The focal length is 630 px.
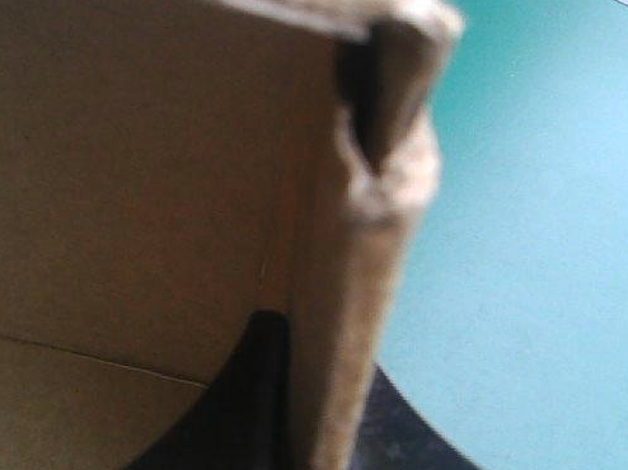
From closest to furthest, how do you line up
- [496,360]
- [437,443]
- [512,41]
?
[437,443]
[496,360]
[512,41]

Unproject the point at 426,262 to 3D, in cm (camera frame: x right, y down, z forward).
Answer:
(4.9, 1.2, 28.0)

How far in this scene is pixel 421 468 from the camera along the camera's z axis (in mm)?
73

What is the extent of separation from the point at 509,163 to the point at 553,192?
0.025 m

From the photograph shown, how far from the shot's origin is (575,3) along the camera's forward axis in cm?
40.6

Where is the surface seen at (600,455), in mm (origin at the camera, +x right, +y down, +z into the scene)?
(106, 81, 244)

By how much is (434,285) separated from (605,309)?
75mm

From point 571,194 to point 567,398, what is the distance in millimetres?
106

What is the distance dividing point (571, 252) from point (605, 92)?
0.121 metres

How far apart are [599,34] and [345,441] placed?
0.389 m

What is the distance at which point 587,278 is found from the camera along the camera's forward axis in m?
0.288

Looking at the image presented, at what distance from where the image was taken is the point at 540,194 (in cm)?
31.1

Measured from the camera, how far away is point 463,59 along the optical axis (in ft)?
1.179

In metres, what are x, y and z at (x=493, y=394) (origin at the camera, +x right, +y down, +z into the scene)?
(0.069, 0.061, 0.251)

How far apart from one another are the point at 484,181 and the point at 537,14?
0.150 meters

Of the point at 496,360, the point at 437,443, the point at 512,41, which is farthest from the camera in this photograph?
the point at 512,41

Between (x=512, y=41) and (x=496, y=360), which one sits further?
(x=512, y=41)

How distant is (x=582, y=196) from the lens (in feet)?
1.032

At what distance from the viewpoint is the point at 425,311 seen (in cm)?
26.6

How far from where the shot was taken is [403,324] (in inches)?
10.30

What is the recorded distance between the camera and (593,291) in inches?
11.21

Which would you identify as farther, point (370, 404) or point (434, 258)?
point (434, 258)
